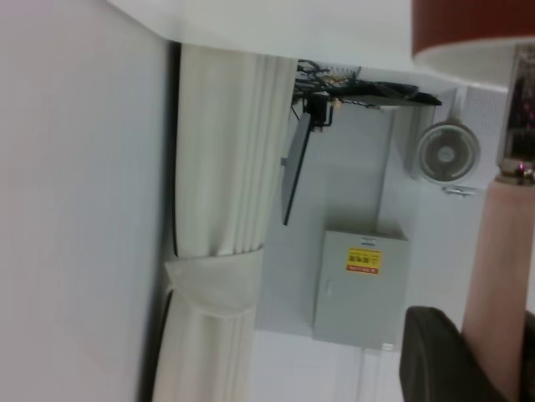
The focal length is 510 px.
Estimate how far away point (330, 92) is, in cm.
221.3
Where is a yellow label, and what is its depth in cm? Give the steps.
Location: (364, 261)
Opposite edges: (347, 259), (380, 262)
Apparent size = √((380 − 347)² + (262 − 259)²) = 33 px
Physical size ≈ 27.7 cm
Depth = focal length × physical size ÷ apparent size = 510 × 27.7 ÷ 33 = 428.1 cm
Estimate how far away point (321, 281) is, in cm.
440.0
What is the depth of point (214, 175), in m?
0.90
